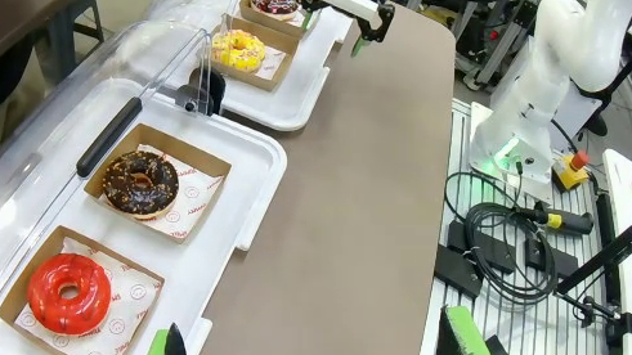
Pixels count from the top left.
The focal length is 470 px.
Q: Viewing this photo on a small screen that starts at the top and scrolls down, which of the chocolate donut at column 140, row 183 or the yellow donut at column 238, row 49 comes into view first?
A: the yellow donut
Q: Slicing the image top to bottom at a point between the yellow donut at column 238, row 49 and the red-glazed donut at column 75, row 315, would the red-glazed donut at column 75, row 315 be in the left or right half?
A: left
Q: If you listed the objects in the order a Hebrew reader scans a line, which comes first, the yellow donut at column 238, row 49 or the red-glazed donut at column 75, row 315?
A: the yellow donut
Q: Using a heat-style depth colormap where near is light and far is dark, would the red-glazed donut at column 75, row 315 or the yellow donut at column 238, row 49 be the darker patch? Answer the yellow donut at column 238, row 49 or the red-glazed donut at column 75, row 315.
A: the yellow donut
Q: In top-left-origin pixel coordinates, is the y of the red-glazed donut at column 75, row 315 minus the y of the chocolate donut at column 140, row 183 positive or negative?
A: positive
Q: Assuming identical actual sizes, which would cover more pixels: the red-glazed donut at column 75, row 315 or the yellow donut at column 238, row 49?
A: the red-glazed donut
